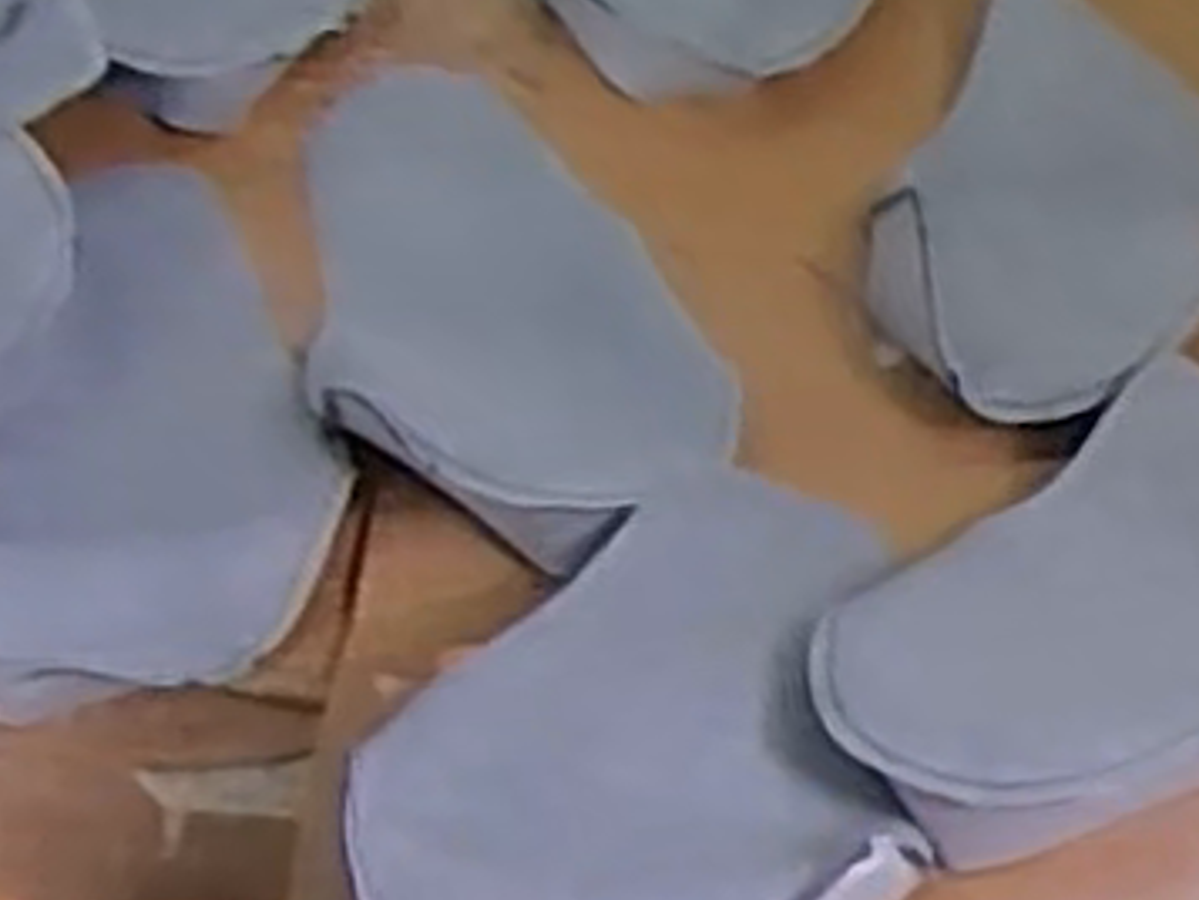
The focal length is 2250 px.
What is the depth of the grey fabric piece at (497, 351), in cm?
90.3
